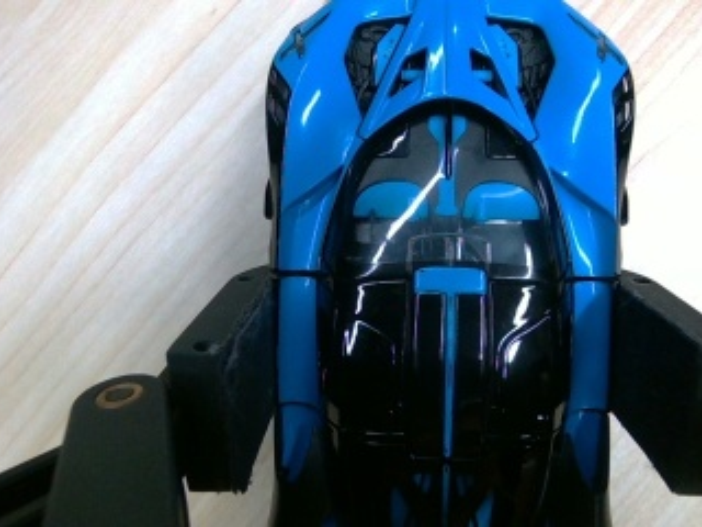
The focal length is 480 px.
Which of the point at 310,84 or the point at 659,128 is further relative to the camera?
the point at 659,128

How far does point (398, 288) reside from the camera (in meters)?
0.073

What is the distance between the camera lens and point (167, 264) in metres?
0.128

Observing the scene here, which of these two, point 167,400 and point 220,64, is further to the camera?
point 220,64

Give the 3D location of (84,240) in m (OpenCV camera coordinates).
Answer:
(-0.070, -0.006, 0.132)

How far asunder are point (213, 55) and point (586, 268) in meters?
0.106

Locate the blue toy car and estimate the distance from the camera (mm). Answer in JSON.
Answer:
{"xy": [446, 220], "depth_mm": 73}

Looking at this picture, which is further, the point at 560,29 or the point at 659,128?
the point at 659,128

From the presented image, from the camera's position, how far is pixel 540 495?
7.4cm

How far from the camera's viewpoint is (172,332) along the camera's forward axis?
127 mm

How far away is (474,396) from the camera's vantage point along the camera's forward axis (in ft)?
0.225

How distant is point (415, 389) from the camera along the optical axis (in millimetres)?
70

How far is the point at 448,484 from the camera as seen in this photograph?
0.070 metres

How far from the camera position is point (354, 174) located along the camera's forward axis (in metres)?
0.077

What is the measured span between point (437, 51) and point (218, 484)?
0.073 metres

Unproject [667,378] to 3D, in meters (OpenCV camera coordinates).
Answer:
(0.045, 0.016, 0.064)

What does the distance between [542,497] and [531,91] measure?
66 mm

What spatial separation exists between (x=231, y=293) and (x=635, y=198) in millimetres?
96
